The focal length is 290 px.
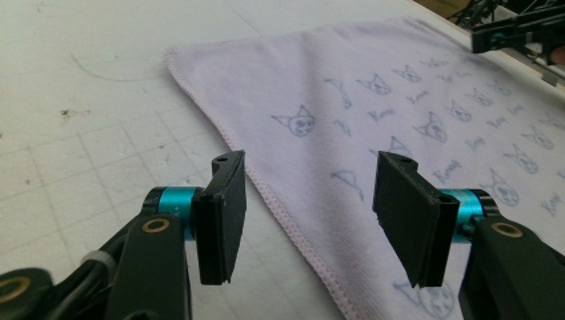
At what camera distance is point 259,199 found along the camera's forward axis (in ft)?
0.467

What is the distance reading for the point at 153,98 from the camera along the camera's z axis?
0.558 ft

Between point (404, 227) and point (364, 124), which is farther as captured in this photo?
point (364, 124)

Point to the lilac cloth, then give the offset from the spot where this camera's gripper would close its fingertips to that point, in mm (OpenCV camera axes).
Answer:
[400,127], offset (78, -30, 101)

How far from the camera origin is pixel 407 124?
0.218m

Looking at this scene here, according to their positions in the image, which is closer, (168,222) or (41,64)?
(168,222)

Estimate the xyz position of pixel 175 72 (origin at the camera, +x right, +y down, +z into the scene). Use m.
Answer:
(-0.070, -0.057, 0.190)

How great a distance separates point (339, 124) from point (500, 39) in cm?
26.4

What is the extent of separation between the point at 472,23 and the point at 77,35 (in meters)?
3.135

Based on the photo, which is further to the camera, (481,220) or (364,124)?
(364,124)

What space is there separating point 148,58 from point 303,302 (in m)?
0.178

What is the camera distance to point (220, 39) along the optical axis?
232mm

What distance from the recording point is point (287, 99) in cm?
20.1

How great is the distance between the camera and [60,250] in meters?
0.106

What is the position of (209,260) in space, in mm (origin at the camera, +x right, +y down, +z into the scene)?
(-18, 26, 73)

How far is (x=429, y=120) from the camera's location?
9.06 inches

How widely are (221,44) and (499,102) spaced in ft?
0.915

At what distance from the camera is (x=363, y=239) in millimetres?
142
